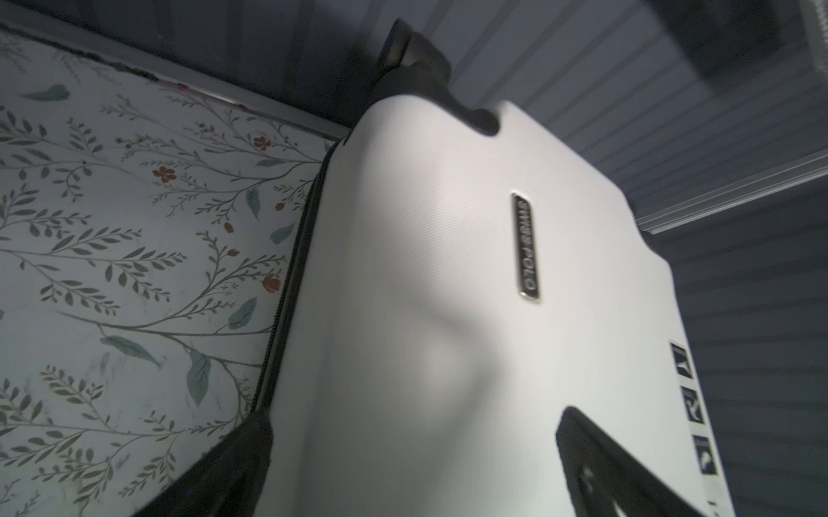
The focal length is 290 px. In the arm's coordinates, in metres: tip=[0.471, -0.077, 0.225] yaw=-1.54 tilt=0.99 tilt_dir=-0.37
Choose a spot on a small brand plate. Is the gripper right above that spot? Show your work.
Small brand plate: pixel (525, 246)
Spot straight below the gripper: (412, 426)
Error right in the image ~ 0.063 m
Error up in the image ~ 0.074 m
Image right, in the arm's axes = (cos(yaw), sin(yaw)) = (cos(-1.54), sin(-1.54)) = (0.031, -1.000)
Image up, in the arm's axes = (-sin(yaw), cos(yaw)) = (1.000, 0.031)
Move = error right * image right + error up * image up = 0.063 * (0.031, -1.000) + 0.074 * (1.000, 0.031) = (0.076, -0.061) m
Goal = tip + move = (0.471, -0.077) + (0.076, -0.061) = (0.547, -0.138) m
Length of the move = sqrt(0.076**2 + (-0.061)**2) = 0.097 m
Lined up (within 0.02 m)? 0.097 >= 0.02, so no
